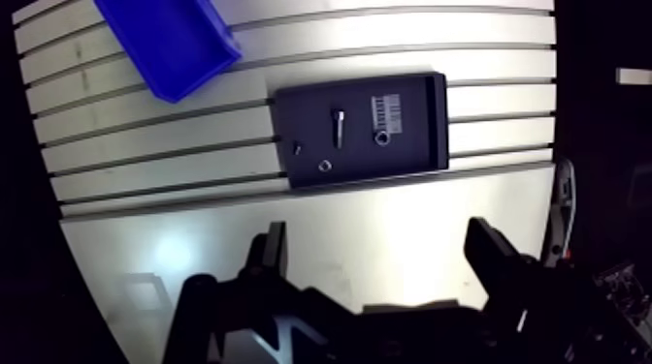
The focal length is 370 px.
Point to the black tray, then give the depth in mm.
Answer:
(439, 116), 439 mm

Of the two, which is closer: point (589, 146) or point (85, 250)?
point (85, 250)

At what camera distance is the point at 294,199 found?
0.50 m

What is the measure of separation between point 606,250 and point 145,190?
234.9 cm

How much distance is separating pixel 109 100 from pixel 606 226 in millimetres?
2311

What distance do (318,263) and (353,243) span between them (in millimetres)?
61

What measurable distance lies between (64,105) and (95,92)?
0.229 ft

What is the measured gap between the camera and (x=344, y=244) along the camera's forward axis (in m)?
0.53

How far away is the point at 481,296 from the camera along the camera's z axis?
1.860 feet

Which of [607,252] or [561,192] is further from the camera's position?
[607,252]

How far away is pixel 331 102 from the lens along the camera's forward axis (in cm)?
45.5

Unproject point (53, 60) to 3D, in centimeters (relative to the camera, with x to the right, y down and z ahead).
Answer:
(-38.0, -18.3, 42.7)

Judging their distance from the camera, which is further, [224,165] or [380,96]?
[224,165]

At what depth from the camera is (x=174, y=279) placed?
551mm

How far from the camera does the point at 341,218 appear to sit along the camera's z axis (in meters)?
0.51

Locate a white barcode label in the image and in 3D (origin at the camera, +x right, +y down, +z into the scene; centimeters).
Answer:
[387, 109], at (9.5, -9.6, 45.7)

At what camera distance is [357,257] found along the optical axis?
53.4 centimetres

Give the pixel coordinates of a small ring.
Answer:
(381, 137)

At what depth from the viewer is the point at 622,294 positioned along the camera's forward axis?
63.10 inches

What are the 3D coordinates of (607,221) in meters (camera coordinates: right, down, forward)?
(1.673, 0.200, 1.608)
